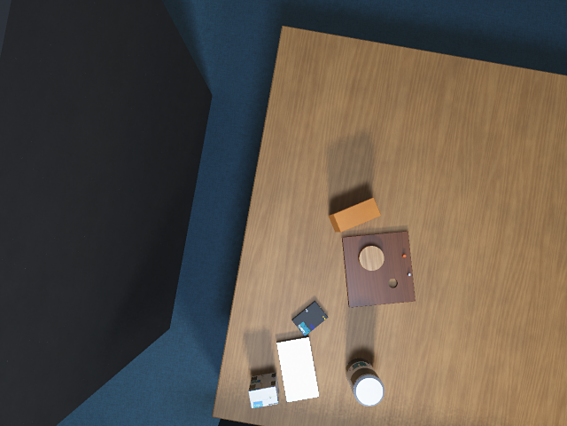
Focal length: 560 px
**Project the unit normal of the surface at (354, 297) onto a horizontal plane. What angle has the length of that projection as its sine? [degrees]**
approximately 0 degrees

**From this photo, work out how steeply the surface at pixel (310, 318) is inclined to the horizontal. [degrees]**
approximately 0 degrees

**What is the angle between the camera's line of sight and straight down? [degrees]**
approximately 2 degrees

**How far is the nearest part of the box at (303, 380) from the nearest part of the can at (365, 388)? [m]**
approximately 0.057 metres

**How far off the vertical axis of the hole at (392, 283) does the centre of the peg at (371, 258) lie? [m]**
approximately 0.065 metres

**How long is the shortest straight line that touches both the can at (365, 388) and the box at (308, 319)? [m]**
approximately 0.092 metres

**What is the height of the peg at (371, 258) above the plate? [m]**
approximately 0.022 metres

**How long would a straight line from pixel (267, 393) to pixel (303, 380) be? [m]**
approximately 0.106 metres

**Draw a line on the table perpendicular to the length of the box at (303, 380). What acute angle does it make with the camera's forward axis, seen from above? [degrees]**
approximately 80 degrees

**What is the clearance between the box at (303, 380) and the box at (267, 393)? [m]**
approximately 0.011 metres

